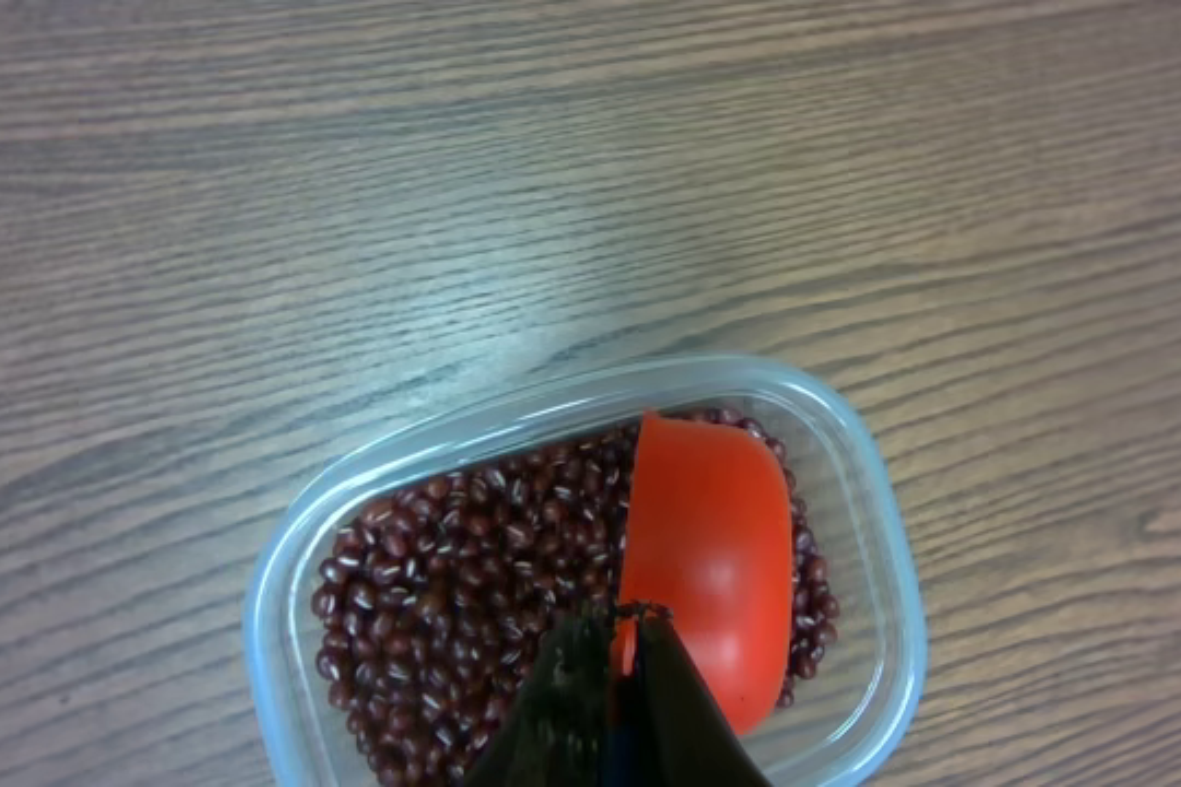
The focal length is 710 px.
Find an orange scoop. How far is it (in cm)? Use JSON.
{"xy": [709, 549], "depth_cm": 12.0}
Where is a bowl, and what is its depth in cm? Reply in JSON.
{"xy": [661, 383], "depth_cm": 17.3}
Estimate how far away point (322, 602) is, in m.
0.17
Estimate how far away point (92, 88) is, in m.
0.22
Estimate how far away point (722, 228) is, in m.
0.25
